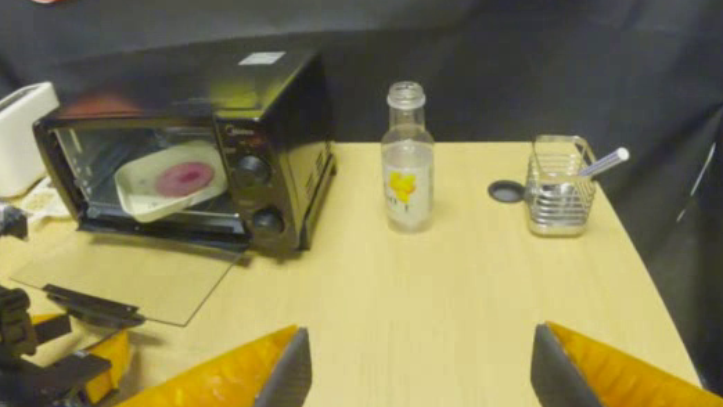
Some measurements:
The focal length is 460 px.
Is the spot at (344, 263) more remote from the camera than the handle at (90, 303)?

Yes.

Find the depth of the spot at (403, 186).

48.8 cm.

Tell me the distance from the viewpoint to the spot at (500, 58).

70.0 cm.

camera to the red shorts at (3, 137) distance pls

No red shorts in view, so I can't say.

